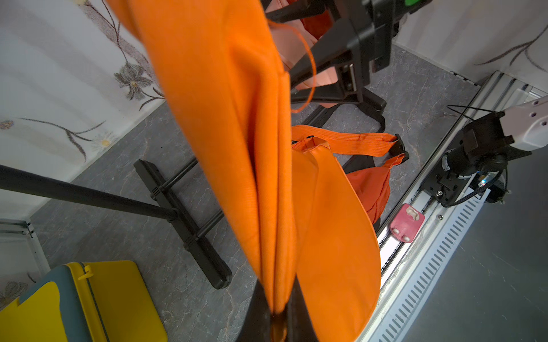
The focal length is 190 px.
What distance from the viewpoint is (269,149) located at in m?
0.069

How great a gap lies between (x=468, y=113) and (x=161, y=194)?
81.2cm

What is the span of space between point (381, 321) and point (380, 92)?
526 mm

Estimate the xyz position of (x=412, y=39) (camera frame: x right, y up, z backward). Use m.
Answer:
(0.441, 0.400, -0.629)

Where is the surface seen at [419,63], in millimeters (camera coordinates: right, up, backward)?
(416, 294, -568)

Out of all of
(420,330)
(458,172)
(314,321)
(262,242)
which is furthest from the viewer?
(458,172)

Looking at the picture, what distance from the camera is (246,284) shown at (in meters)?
0.419

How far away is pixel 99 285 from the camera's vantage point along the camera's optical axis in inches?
13.67

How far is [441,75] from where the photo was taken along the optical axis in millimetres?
550

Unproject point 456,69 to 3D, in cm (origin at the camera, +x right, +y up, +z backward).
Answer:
(56.0, 29.5, -60.3)

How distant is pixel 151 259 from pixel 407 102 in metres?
0.763

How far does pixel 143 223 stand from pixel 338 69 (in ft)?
1.819

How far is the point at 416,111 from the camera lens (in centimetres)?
52.1

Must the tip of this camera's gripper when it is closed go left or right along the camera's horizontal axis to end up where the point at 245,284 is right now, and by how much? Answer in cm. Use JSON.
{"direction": "left", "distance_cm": 7.3}

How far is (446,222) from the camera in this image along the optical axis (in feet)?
1.388

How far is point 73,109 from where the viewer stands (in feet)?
1.664

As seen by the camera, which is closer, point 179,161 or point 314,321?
point 314,321

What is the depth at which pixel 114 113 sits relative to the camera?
580mm

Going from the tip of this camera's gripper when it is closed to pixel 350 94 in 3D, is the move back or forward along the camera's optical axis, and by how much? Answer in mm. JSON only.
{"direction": "forward", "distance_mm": 58}

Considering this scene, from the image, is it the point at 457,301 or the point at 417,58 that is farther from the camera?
the point at 417,58

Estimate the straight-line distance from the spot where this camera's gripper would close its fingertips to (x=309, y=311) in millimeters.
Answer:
80

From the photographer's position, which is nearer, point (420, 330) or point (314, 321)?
point (314, 321)

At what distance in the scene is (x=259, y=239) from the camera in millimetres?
73

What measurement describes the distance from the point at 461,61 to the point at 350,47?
0.736m

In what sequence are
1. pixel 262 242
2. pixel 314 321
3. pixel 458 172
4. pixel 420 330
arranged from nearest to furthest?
pixel 262 242
pixel 314 321
pixel 420 330
pixel 458 172

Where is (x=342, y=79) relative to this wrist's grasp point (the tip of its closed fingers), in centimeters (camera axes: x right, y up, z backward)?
(4.9, 11.6, -5.3)

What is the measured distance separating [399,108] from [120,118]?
2.718 feet
